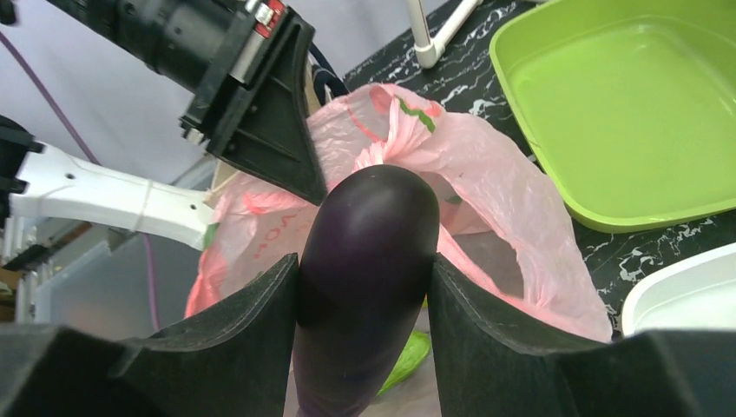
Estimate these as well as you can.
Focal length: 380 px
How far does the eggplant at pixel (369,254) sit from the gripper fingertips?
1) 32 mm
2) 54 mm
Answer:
1)
